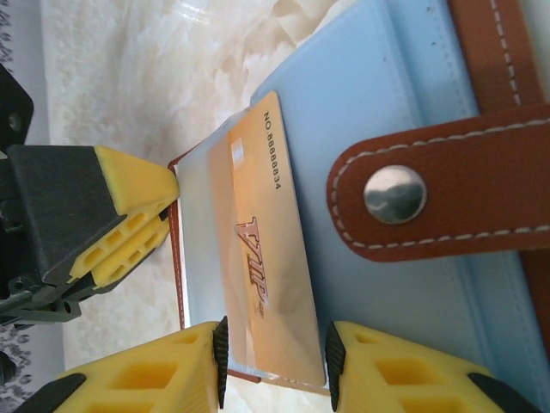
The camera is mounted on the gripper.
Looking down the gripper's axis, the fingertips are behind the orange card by 2.4 cm.
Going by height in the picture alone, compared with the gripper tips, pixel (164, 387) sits lower.
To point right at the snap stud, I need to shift 2.0 cm to the right and 4.9 cm up.
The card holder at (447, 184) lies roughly 6.1 cm from the fingertips.
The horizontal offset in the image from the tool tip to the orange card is 0.5 cm to the left.
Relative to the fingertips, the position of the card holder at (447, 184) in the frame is higher.
